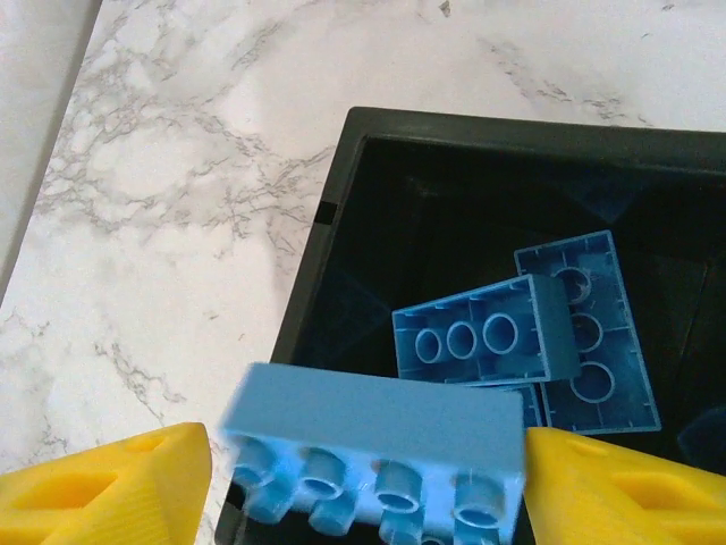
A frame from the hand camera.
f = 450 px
<question>Please compute the straight-line distance between the spot at pixel (70,374) and the blurred blue brick at (374,426). Give it in cm.</question>
<answer>I'd say 32 cm.</answer>
<question>Please compute the straight-line distance between the spot at pixel (383,177) and the spot at pixel (163,87). Give it in cm.</question>
<answer>I'd say 25 cm.</answer>
<question>Please compute the straight-line distance between the spot at pixel (292,93) and the spot at pixel (610,218). Give it in cm.</question>
<answer>I'd say 19 cm.</answer>
